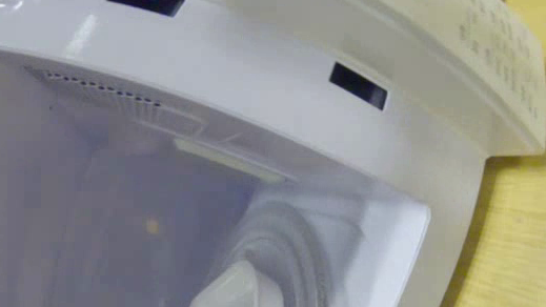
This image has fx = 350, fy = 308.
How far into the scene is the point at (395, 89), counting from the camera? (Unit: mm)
Approx. 128 mm
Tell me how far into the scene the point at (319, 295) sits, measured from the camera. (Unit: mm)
Approx. 158 mm
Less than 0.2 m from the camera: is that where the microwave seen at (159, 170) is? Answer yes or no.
No
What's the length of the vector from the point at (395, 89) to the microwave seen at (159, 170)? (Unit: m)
Approx. 0.276 m
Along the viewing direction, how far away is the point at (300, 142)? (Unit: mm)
Approx. 114 mm
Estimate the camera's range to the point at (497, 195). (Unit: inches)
Approx. 5.7 in
